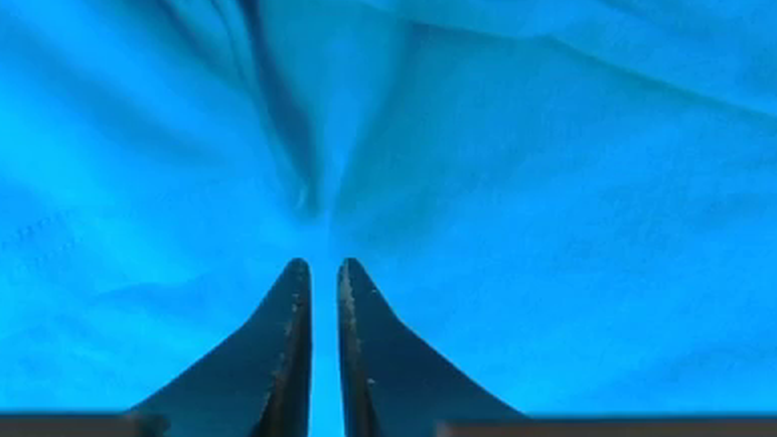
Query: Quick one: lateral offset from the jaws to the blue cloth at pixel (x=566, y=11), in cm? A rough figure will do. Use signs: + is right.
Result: 4
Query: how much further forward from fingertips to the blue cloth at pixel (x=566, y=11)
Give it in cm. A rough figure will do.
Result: 3
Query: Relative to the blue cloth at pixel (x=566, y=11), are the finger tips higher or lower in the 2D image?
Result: lower
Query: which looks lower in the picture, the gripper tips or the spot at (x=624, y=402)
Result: the spot at (x=624, y=402)
